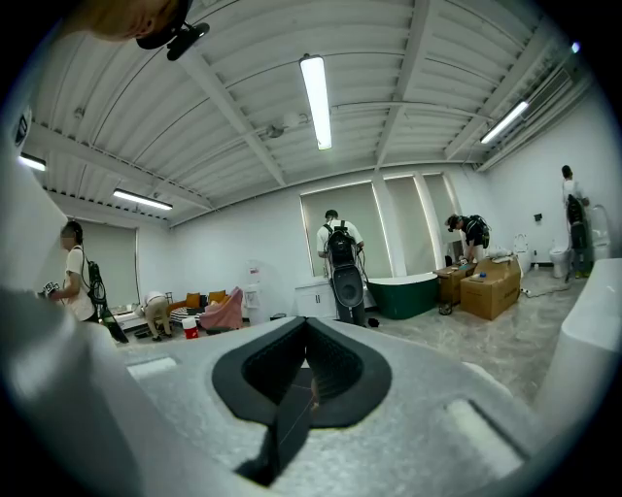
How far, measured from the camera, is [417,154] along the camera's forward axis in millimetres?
2433

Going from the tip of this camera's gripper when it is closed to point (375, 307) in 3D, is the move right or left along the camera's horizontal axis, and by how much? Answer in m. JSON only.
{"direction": "right", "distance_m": 1.247}

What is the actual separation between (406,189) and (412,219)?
27.31 inches

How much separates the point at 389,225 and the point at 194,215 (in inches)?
181.33

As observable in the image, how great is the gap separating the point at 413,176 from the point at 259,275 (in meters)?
4.020

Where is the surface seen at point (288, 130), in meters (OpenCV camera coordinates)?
(-0.278, -1.629, 1.754)

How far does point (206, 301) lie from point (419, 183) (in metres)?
5.634

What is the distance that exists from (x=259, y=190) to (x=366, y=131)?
233.9 cm

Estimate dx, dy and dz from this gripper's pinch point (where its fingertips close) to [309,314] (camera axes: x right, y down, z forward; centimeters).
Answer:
(3.1, 104.7, 212.9)

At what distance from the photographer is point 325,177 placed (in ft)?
9.977

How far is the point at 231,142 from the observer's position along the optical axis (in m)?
1.673

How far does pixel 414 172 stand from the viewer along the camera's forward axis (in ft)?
8.908

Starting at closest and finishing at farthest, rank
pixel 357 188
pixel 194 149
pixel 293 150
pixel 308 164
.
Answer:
pixel 194 149
pixel 293 150
pixel 308 164
pixel 357 188

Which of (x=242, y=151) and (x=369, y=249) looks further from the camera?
(x=369, y=249)

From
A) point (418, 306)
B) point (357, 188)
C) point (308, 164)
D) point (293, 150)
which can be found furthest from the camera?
point (357, 188)

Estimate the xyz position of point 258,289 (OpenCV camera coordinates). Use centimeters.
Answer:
(-92.0, 80.1, 258.8)

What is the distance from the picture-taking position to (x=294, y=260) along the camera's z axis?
293.7 cm

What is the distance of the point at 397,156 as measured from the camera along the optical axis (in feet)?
8.239

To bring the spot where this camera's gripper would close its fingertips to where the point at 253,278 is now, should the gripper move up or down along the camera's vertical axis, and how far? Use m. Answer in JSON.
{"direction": "down", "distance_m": 0.559}

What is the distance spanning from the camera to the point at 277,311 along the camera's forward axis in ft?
9.369

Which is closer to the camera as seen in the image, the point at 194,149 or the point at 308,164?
the point at 194,149

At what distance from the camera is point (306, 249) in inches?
115.55

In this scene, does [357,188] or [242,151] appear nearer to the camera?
[242,151]

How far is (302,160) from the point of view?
2.508 m

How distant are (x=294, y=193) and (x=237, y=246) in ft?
5.642

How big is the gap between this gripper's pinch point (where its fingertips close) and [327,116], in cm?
187.5

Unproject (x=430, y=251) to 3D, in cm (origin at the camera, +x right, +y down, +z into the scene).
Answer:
(257.5, 11.7, 260.1)
